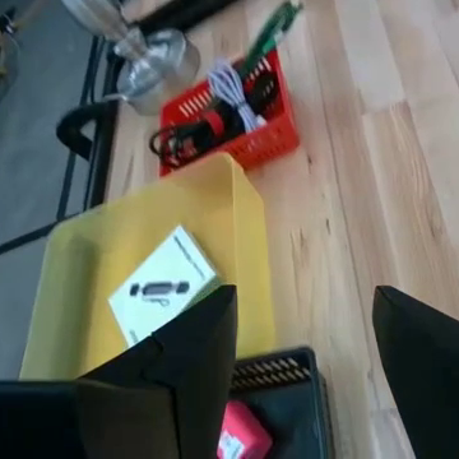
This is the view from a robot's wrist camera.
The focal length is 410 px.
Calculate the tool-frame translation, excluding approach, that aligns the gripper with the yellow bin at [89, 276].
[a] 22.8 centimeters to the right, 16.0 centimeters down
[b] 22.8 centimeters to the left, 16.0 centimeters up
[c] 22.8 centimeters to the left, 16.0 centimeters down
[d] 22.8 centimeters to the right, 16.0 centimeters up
c
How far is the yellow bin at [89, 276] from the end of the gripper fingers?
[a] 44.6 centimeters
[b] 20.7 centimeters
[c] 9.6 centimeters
a
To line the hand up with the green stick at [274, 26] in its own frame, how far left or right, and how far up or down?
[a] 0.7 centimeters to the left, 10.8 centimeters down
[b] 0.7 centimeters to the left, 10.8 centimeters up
b
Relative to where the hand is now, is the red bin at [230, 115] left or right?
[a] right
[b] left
b
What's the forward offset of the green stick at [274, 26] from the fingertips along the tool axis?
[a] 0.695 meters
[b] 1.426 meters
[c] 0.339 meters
c
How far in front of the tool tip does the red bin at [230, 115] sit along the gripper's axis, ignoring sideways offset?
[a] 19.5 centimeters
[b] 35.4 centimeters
b
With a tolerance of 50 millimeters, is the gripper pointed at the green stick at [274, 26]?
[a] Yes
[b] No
b
